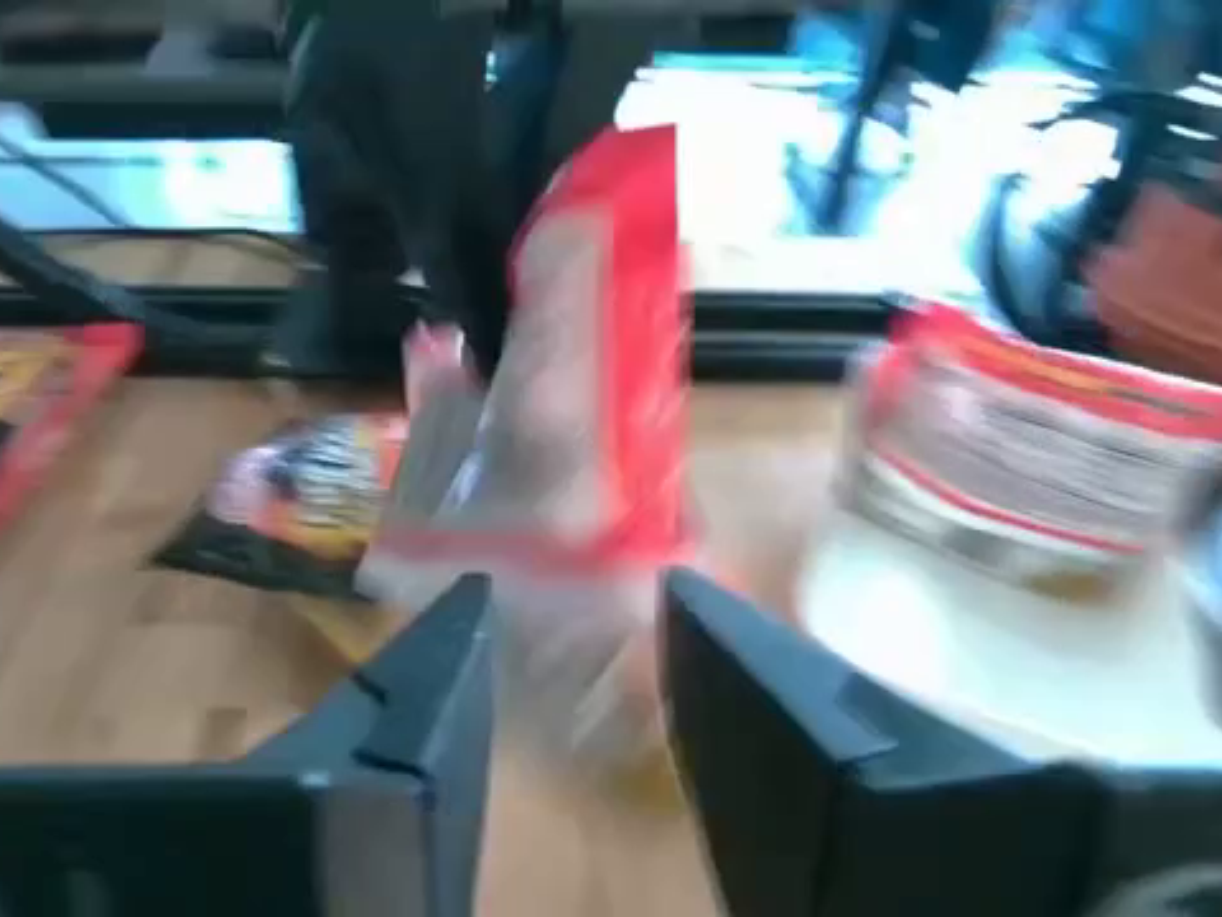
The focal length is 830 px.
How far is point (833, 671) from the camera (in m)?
0.07
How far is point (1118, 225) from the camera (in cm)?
195.3
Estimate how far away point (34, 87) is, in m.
0.70
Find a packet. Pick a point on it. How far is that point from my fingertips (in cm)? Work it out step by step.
Where the fingertips would meet: pixel (586, 599), depth ≈ 10.9 cm
Packet: pixel (1042, 457), depth ≈ 34.1 cm
Ahead = object depth − fingertip depth = 34.1 − 10.9 = 23.2 cm
Right of the fingertips ≈ 21.3 cm
Down from the fingertips ≈ -1.9 cm
Total distance = √(ahead² + right² + down²) = √(23.2² + 21.3² + (-1.9)²) = 31.6 cm
